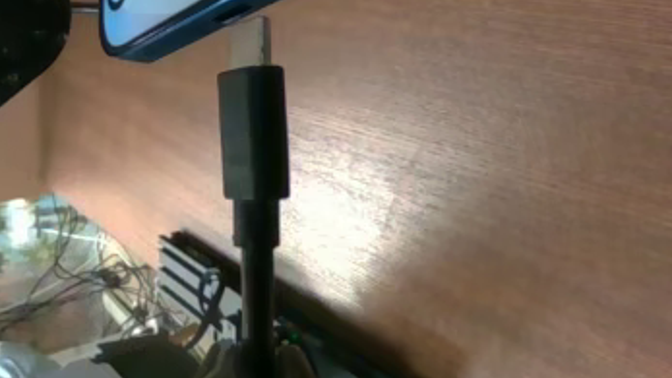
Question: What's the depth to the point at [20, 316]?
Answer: Roughly 253.0 centimeters.

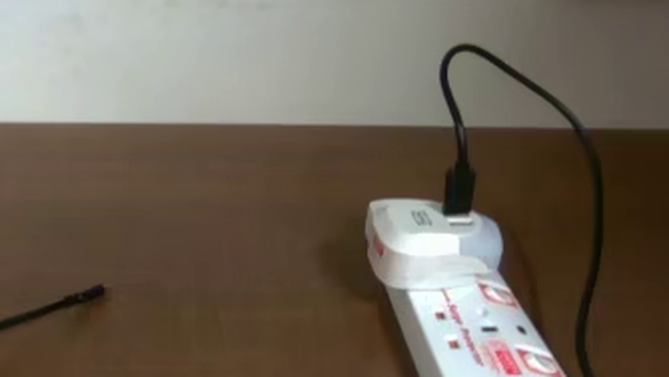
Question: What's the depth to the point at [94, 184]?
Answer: Roughly 49.4 centimeters.

